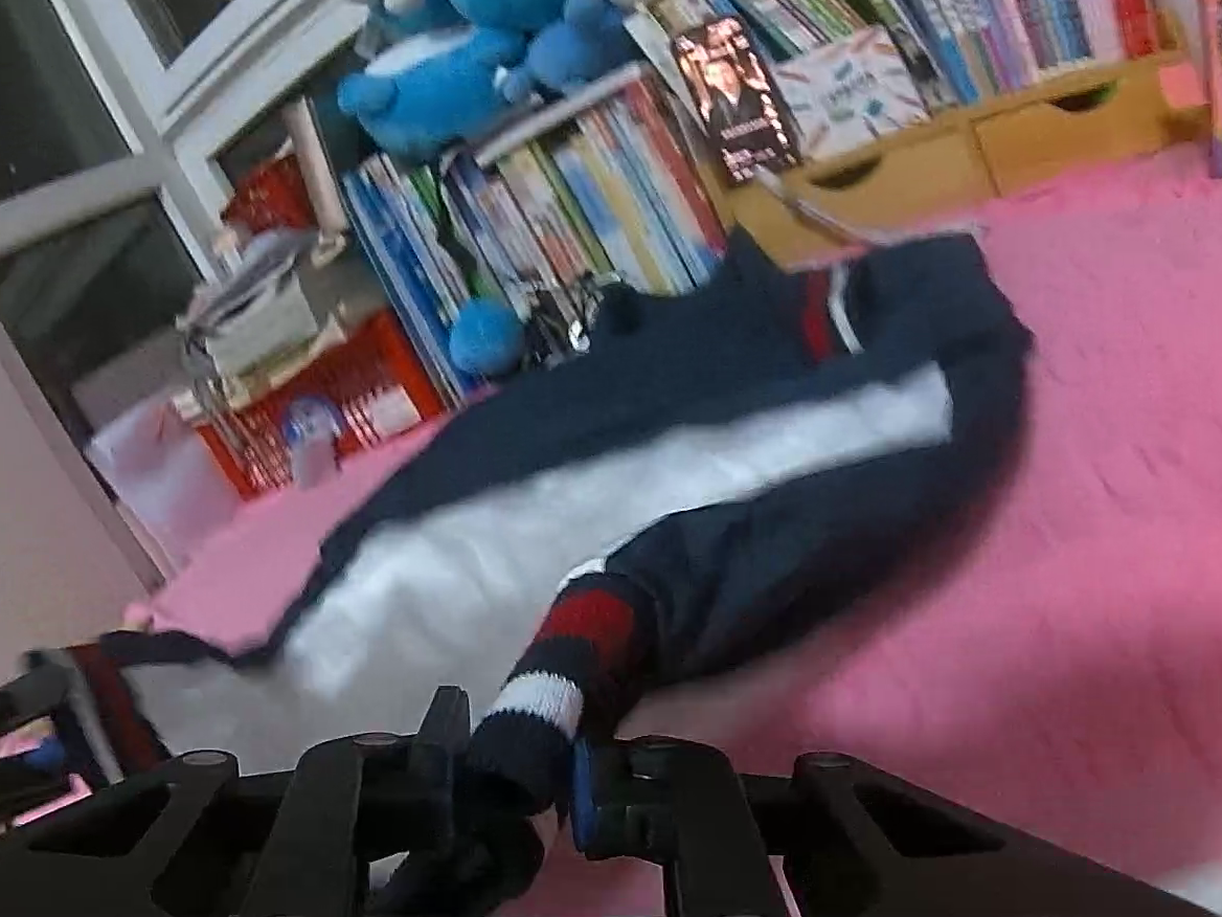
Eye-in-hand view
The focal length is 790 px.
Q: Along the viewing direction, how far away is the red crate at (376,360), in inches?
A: 33.1 inches
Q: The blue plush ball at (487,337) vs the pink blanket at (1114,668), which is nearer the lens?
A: the pink blanket
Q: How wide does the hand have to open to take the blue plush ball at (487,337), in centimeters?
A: 7.2 centimeters
